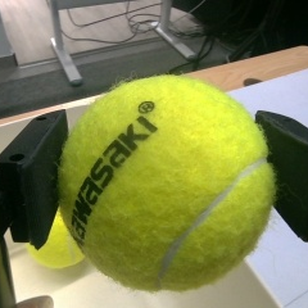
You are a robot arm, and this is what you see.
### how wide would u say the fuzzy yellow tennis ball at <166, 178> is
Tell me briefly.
Somewhere near 2.6 inches.

